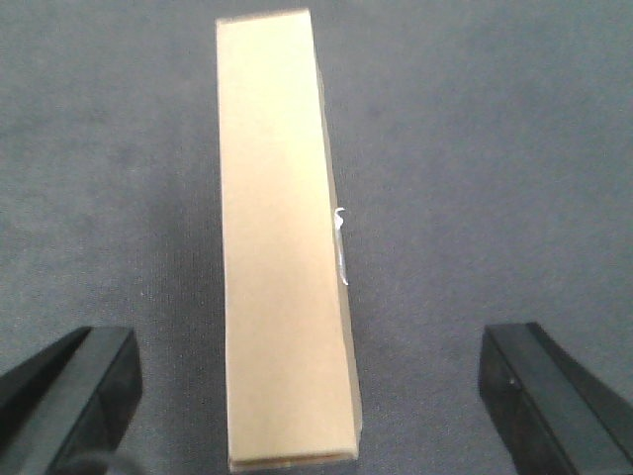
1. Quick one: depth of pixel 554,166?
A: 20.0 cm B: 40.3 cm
B: 40.3 cm
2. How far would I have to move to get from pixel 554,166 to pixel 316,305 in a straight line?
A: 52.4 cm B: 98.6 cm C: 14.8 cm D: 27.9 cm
D: 27.9 cm
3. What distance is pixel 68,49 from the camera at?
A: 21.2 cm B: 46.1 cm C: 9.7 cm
B: 46.1 cm
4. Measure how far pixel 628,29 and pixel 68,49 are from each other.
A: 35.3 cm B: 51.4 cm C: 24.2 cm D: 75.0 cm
B: 51.4 cm
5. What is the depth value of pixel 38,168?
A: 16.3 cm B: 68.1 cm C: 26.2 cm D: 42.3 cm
D: 42.3 cm
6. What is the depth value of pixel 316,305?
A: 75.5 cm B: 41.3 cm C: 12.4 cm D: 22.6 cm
D: 22.6 cm
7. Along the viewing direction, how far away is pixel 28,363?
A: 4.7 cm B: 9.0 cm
B: 9.0 cm
